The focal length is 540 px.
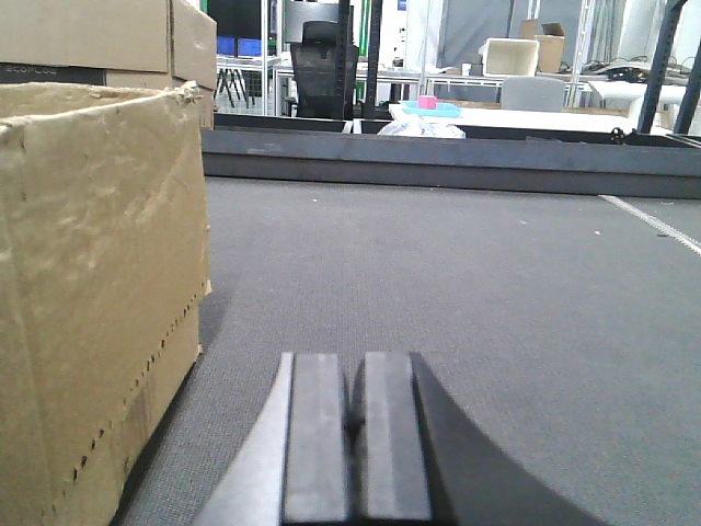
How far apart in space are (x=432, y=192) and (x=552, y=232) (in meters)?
0.235

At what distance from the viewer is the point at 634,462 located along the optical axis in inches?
13.05

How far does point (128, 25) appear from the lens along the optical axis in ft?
2.951

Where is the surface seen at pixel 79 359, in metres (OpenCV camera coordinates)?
(-0.119, 0.050, 0.240)

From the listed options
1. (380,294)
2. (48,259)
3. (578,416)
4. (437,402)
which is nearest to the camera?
(437,402)

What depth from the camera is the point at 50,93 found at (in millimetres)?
325

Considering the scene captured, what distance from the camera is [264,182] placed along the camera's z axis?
975 mm

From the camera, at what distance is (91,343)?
24.8 centimetres

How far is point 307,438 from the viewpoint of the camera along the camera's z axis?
0.086 metres

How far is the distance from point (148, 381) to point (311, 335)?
0.712 feet

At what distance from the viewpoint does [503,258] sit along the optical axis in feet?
2.169

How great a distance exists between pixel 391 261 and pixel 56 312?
1.505 feet

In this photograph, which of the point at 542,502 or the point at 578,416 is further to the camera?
the point at 578,416

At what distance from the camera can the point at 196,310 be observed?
0.404m

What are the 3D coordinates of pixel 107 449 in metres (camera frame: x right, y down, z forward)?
(-0.103, 0.087, 0.232)

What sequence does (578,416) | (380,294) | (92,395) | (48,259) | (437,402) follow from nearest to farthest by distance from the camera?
(437,402), (48,259), (92,395), (578,416), (380,294)

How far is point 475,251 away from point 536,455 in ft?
1.194

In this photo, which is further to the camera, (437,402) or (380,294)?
(380,294)

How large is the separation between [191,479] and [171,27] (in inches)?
33.97

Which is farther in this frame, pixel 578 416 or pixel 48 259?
pixel 578 416

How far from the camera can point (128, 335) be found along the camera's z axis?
11.95 inches

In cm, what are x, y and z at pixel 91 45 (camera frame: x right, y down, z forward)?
(-45.0, -35.0, 94.9)
